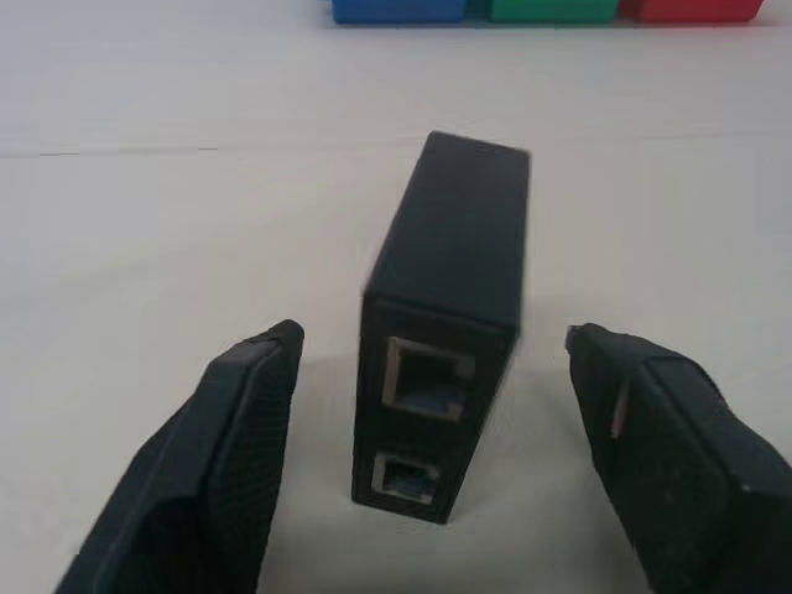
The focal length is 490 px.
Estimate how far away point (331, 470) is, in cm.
9.6
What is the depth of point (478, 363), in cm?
6.7
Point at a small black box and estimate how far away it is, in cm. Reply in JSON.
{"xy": [448, 322], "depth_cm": 6.4}
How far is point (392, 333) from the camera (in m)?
0.068
